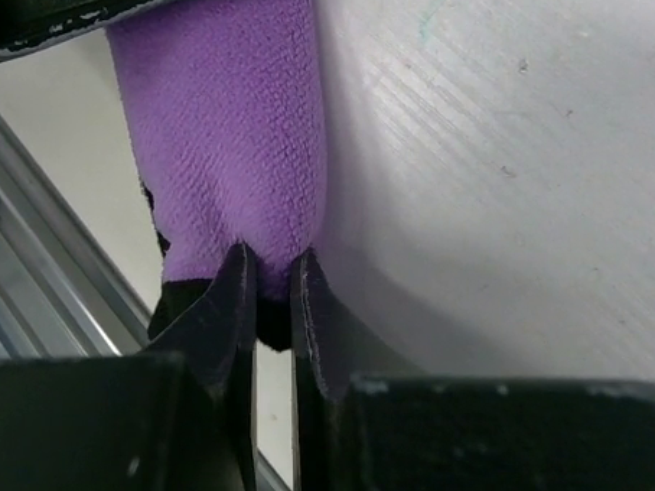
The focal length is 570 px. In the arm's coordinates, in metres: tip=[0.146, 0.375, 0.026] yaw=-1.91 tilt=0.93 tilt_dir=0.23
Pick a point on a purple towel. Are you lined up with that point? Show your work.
Purple towel: at (217, 68)
Where the gripper would land, going straight down: (316, 247)
Error right in the image ≈ -0.010 m
Error up in the image ≈ 0.049 m
Image right, in the arm's axes = (cos(yaw), sin(yaw)) = (cos(-1.91), sin(-1.91)) = (-0.333, -0.943)
Image up, in the arm's axes = (-sin(yaw), cos(yaw)) = (0.943, -0.333)
Move = error right × image right + error up × image up = -0.010 × (-0.333, -0.943) + 0.049 × (0.943, -0.333) = (0.050, -0.007) m
New position = tip + move = (0.146, 0.375) + (0.050, -0.007) = (0.196, 0.368) m
Distance to move = √(0.050² + (-0.007)²) = 0.050 m
Lined up (within 0.02 m)? 0.050 ≥ 0.02, so no
